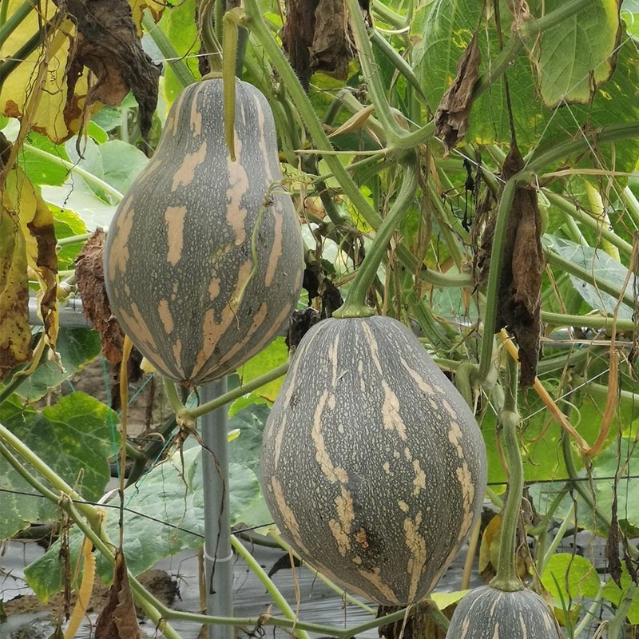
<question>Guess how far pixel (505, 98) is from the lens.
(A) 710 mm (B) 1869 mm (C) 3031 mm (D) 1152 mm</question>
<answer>(D)</answer>
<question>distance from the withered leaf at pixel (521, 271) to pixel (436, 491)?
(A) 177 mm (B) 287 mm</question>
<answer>(A)</answer>
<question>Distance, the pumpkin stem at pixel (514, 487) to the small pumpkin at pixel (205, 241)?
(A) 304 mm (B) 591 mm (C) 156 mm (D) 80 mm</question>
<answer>(A)</answer>
